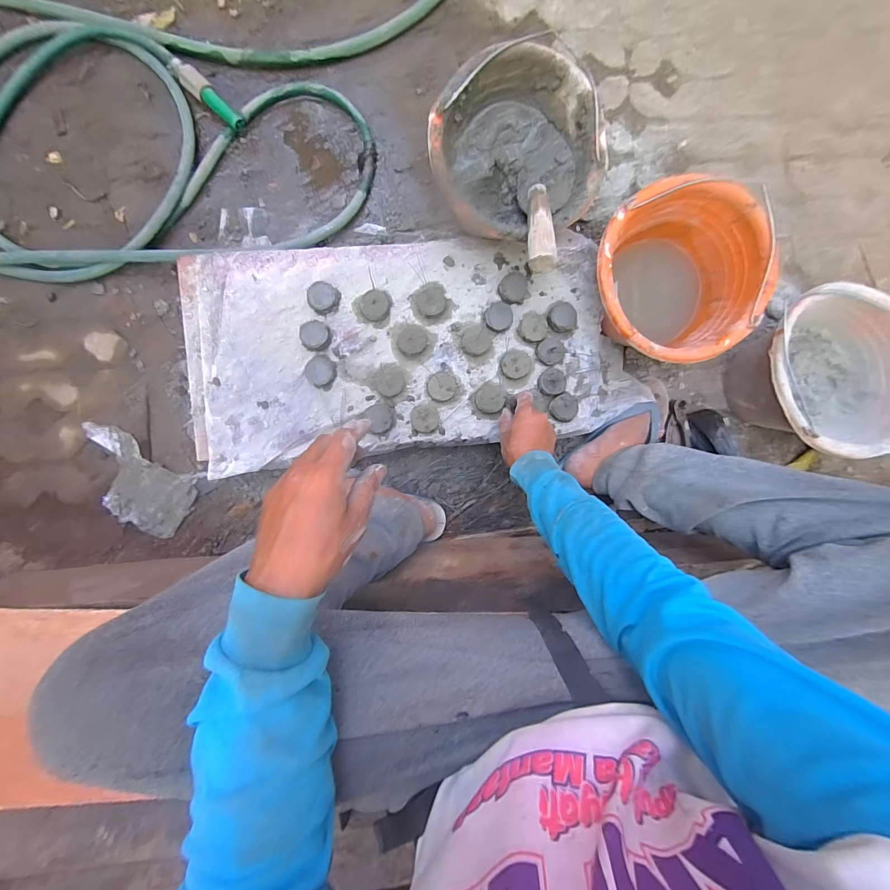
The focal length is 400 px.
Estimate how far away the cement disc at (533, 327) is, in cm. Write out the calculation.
Endpoints: (516, 328), (549, 328)
True size ~ 5.2 cm
Size in pixels = 549 - 516 = 33 px
Distance = focal length * true size / size in pixels = 400 * 5.2 / 33 = 63.0 cm
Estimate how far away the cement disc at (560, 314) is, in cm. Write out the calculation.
Endpoints: (561, 300), (561, 333)
True size ~ 5.2 cm
Size in pixels = 333 - 300 = 33 px
Distance = focal length * true size / size in pixels = 400 * 5.2 / 33 = 63.0 cm
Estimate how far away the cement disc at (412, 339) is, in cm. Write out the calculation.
Endpoints: (394, 341), (430, 341)
True size ~ 5.5 cm
Size in pixels = 430 - 394 = 36 px
Distance = focal length * true size / size in pixels = 400 * 5.5 / 36 = 61.1 cm
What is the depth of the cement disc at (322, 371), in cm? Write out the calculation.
Endpoints: (320, 353), (320, 388)
True size ~ 5.4 cm
Size in pixels = 388 - 353 = 35 px
Distance = focal length * true size / size in pixels = 400 * 5.4 / 35 = 61.7 cm
